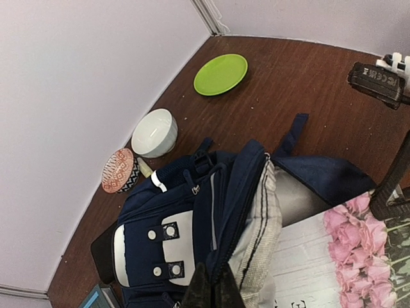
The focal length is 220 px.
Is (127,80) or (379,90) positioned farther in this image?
(127,80)

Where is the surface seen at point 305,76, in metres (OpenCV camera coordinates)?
(0.212, -0.188, 0.422)

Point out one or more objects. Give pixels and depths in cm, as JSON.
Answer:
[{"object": "patterned bowl", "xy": [119, 171], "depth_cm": 53.2}, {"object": "white bowl", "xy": [155, 132], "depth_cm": 47.5}]

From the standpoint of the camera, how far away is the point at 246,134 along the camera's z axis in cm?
42.9

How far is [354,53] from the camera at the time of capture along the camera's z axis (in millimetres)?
385

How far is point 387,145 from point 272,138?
0.220 meters

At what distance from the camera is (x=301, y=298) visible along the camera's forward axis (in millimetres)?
176

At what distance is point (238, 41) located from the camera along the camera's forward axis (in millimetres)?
589

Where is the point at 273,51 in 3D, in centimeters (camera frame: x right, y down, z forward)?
(16.6, -28.5, 49.9)

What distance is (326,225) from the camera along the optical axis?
0.184 m

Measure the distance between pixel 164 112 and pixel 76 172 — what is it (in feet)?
1.084

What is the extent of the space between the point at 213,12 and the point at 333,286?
2.628 feet

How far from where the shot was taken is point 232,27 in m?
0.664

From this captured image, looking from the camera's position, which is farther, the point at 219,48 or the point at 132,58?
the point at 219,48

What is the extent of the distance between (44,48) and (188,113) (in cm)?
41.6

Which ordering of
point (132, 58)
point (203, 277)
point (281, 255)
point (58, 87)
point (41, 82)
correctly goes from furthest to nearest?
point (132, 58) → point (58, 87) → point (41, 82) → point (281, 255) → point (203, 277)

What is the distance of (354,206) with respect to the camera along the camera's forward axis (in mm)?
167

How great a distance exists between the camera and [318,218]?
19.1 centimetres
